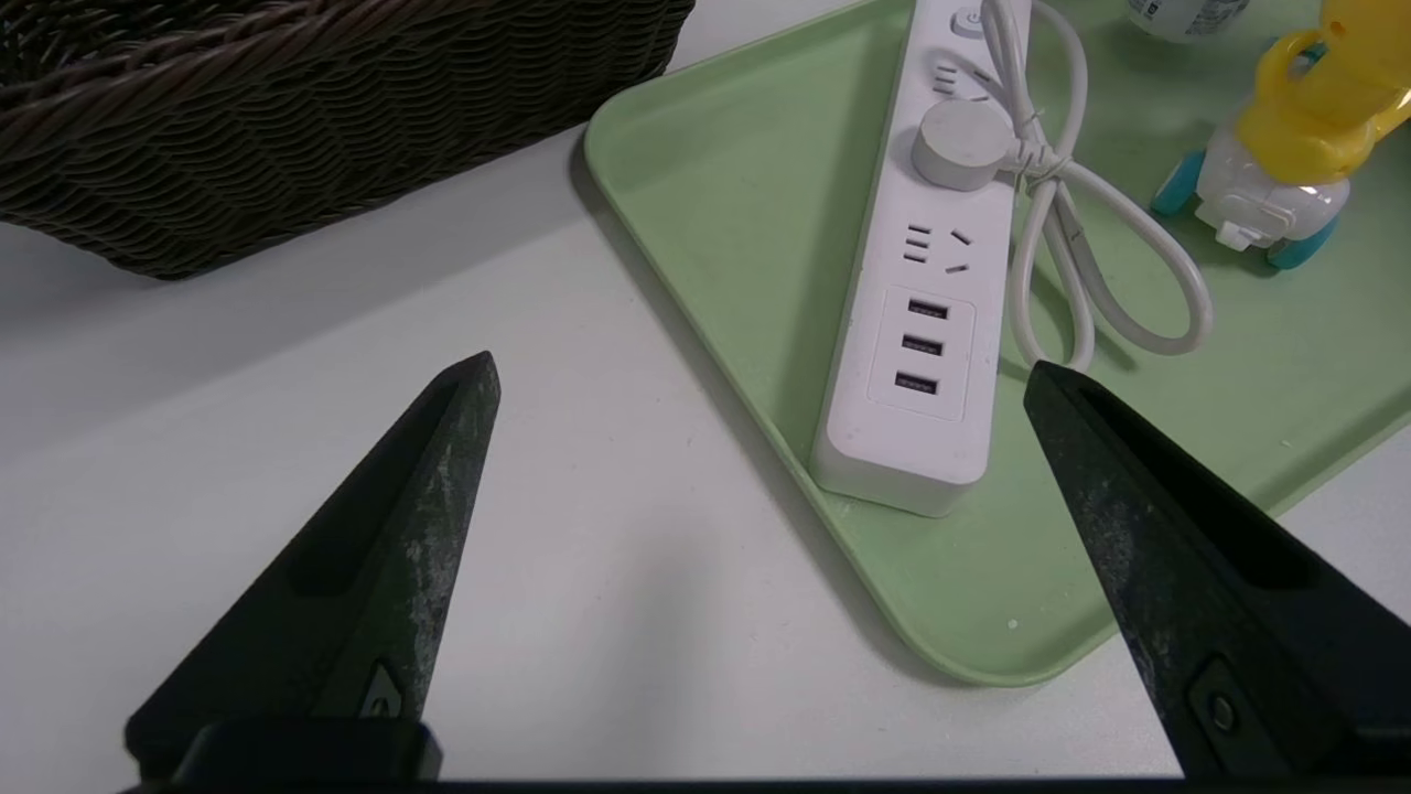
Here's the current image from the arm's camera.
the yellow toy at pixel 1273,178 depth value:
249 millimetres
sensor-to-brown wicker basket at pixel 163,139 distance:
203 millimetres
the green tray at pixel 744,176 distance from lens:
292 millimetres
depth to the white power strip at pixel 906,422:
208 millimetres
